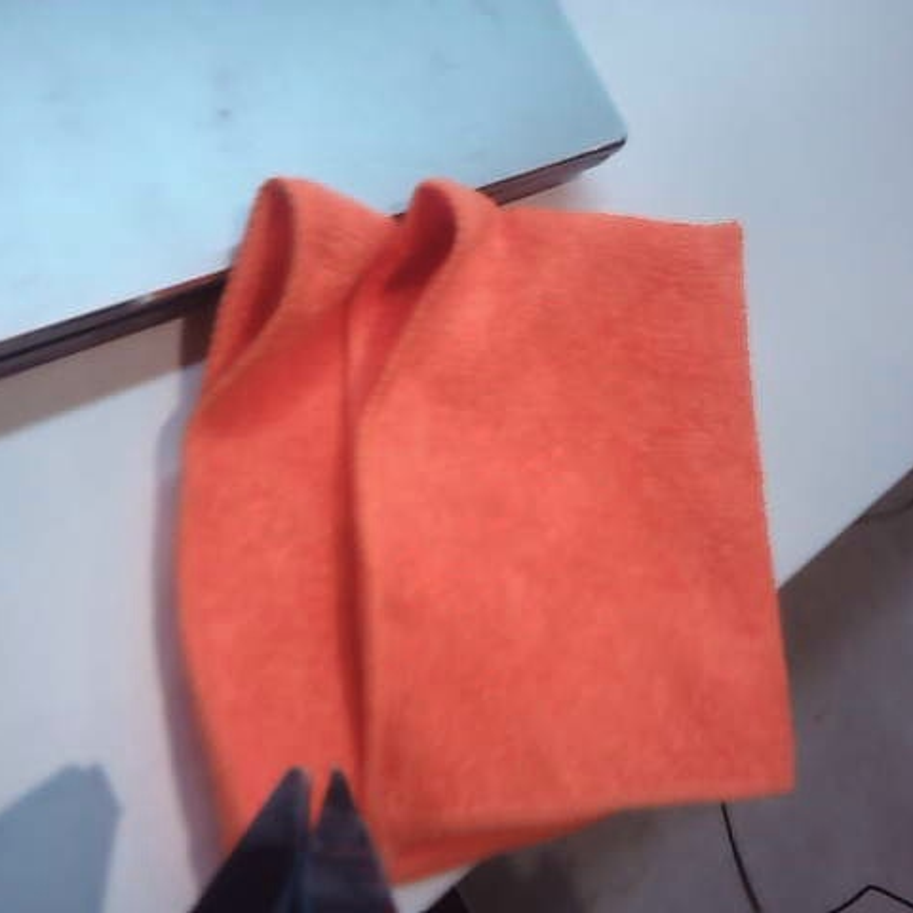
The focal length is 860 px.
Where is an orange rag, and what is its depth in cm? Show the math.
Position in the image: (480, 590)
Endpoints: (435, 180), (503, 846)
Apparent size = √((503 − 435)² + (846 − 180)²) = 669 px
True size ≈ 14.8 cm
Distance from the camera = focal length × true size ÷ apparent size = 860 × 14.8 ÷ 669 = 19.0 cm
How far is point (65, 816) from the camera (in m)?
0.161
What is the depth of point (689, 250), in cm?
24.2
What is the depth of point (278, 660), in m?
0.178
